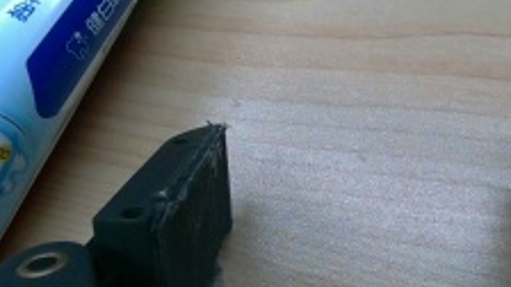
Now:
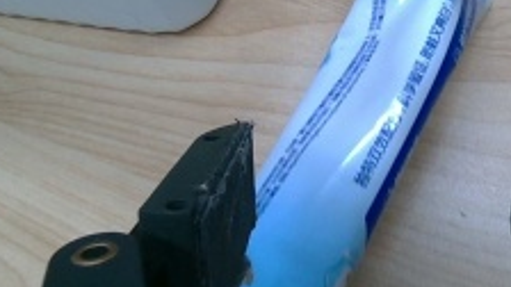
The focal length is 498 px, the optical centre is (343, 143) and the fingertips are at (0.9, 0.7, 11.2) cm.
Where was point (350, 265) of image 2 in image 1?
[2, 133]
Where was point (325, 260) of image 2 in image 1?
out of view
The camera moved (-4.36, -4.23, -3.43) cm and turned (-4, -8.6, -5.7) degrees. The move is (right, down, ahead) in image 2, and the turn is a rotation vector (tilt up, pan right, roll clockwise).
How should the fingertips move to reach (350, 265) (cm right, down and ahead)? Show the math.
Match in image 1: (2, 133)
Lens distortion: small
Corrected for the turn = (2, 133) rotated by (4, 8.6, 5.7) degrees = (105, 73)
Parallax in x = 105 − 350 = -245 px
Pixels from centre = 105 − 343 = -238 px
Depth = (focal length × move right − pixels from centre × move ahead) / parallax = (498 × (-4.36) − (-238) × (-3.43)) / (-245) = (-2171.28 − 816.34) / (-245) = -2987.62 / (-245) = 12.2 cm
Right of the camera = (x − centre x) × depth / focal length = (350 − 343) × 12.2 / 498 = 0.2 cm
Down from the camera = (y − centre y) × depth / focal length = (265 − 143) × 12.2 / 498 = 3.0 cm
From the fingertips = (right, down, depth) − fingertips = (0.2, 3.0, 12.2) − (0.9, 0.7, 11.2) = (-0.7, 2.3, 1.0) cm
Would the fingertips close on that exact spot? no
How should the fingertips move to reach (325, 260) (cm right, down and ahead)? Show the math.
Match in image 1: out of view, so can't triangulate
Depth by eye ≈ 11.9 cm
Right of the camera = (x − centre x) × depth / focal length = (325 − 343) × 11.9 / 498 = -0.4 cm
Down from the camera = (y − centre y) × depth / focal length = (260 − 143) × 11.9 / 498 = 2.8 cm
From the fingertips = (right, down, depth) − fingertips = (-0.4, 2.8, 11.9) − (0.9, 0.7, 11.2) = (-1.3, 2.1, 0.7) cm
Would the fingertips close on that exact spot? no
